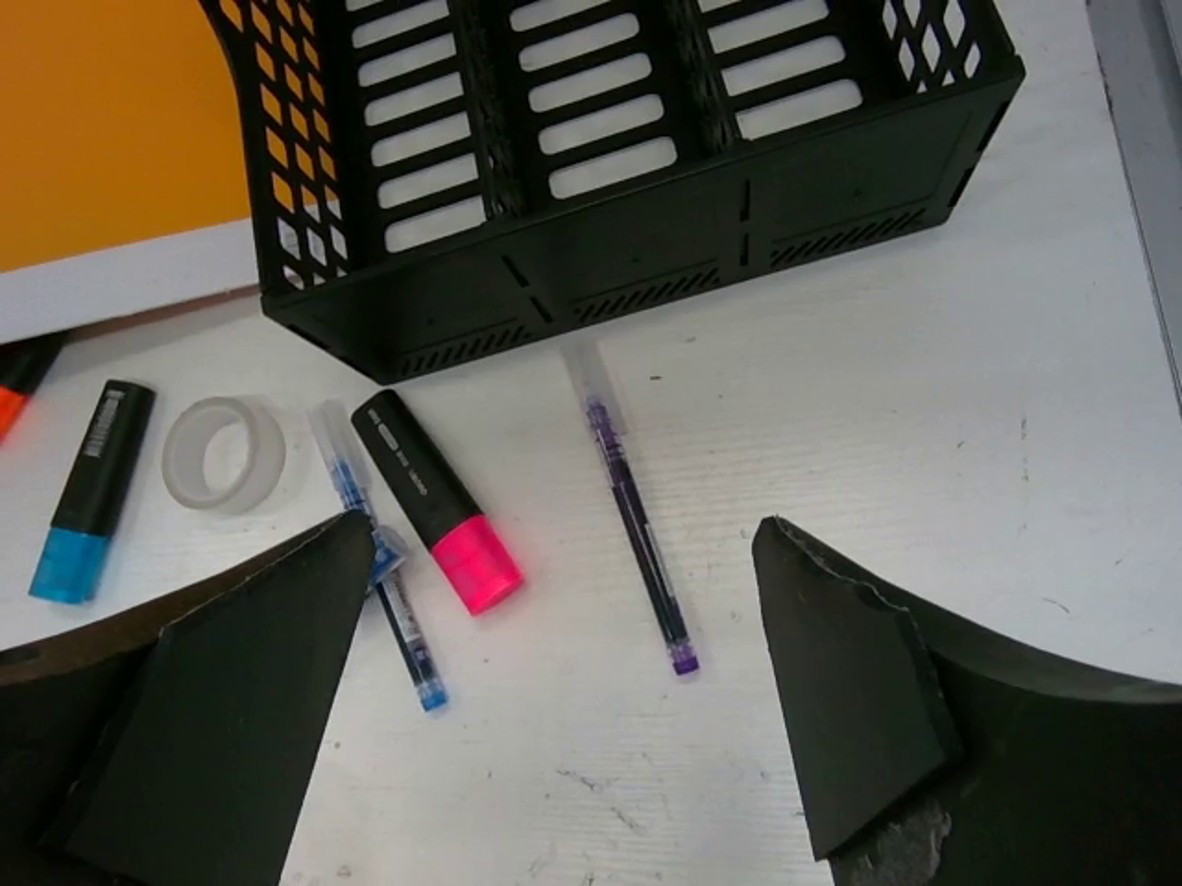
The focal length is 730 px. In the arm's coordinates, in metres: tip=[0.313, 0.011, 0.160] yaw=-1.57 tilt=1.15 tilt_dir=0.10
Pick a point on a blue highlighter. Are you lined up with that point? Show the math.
Blue highlighter: pixel (89, 491)
Where the gripper would land, going straight down: (649, 583)
Offset right in the picture ≈ -0.256 m
Offset up in the picture ≈ 0.041 m
Picture right, in the arm's axes = (cos(yaw), sin(yaw)) = (cos(-1.57), sin(-1.57)) = (0.001, -1.000)
Picture up, in the arm's axes = (-sin(yaw), cos(yaw)) = (1.000, 0.001)
Move = offset right × picture right + offset up × picture up = -0.256 × (0.001, -1.000) + 0.041 × (1.000, 0.001) = (0.041, 0.256) m
New position = tip + move = (0.313, 0.011) + (0.041, 0.256) = (0.354, 0.267) m
Length of the move = √(0.041² + 0.256²) = 0.259 m
Lined up (within 0.02 m)? 0.259 ≥ 0.02, so no
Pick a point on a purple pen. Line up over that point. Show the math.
Purple pen: pixel (634, 526)
Where the gripper would land, going straight down: (649, 583)
Offset right in the picture ≈ -0.006 m
Offset up in the picture ≈ 0.022 m
Picture right, in the arm's axes = (cos(yaw), sin(yaw)) = (cos(-1.57), sin(-1.57)) = (0.001, -1.000)
Picture up, in the arm's axes = (-sin(yaw), cos(yaw)) = (1.000, 0.001)
Move = offset right × picture right + offset up × picture up = -0.006 × (0.001, -1.000) + 0.022 × (1.000, 0.001) = (0.022, 0.006) m
New position = tip + move = (0.313, 0.011) + (0.022, 0.006) = (0.335, 0.017) m
Length of the move = √(0.022² + 0.006²) = 0.023 m
Lined up already (within 0.02 m)? 0.023 ≥ 0.02, so no
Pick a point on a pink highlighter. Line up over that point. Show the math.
Pink highlighter: pixel (438, 501)
Where the gripper would land, going straight down: (649, 583)
Offset right in the picture ≈ -0.084 m
Offset up in the picture ≈ 0.033 m
Picture right, in the arm's axes = (cos(yaw), sin(yaw)) = (cos(-1.57), sin(-1.57)) = (0.001, -1.000)
Picture up, in the arm's axes = (-sin(yaw), cos(yaw)) = (1.000, 0.001)
Move = offset right × picture right + offset up × picture up = -0.084 × (0.001, -1.000) + 0.033 × (1.000, 0.001) = (0.033, 0.084) m
New position = tip + move = (0.313, 0.011) + (0.033, 0.084) = (0.346, 0.095) m
Length of the move = √(0.033² + 0.084²) = 0.090 m
Lined up already (within 0.02 m)? 0.090 ≥ 0.02, so no
